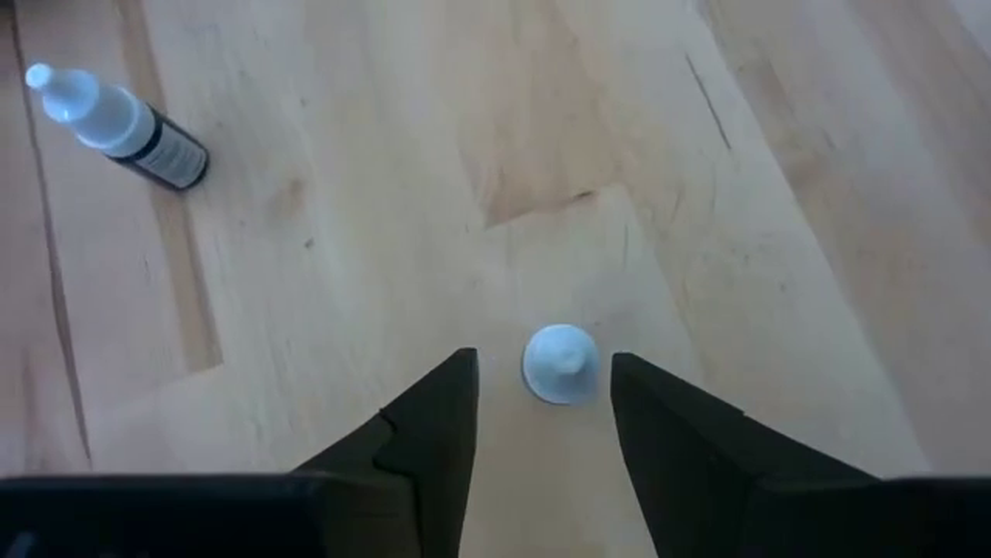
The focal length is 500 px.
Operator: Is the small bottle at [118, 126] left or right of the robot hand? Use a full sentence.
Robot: Aligning the TCP with the small bottle at [118, 126] requires a shift to the left.
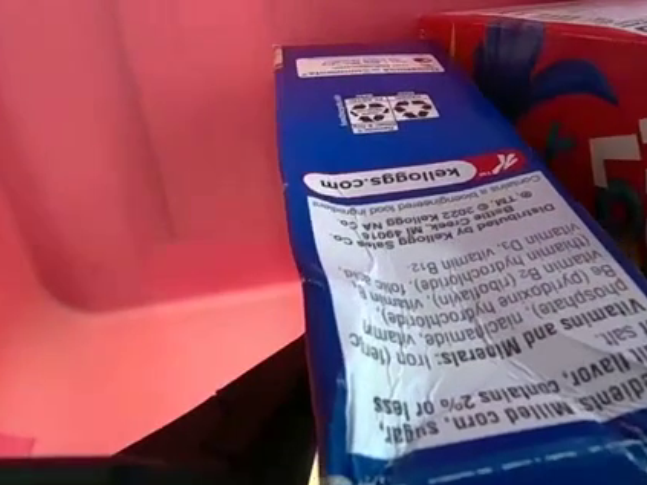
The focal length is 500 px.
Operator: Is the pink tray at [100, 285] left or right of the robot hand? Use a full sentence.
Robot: Aligning the TCP with the pink tray at [100, 285] requires a shift to the left.
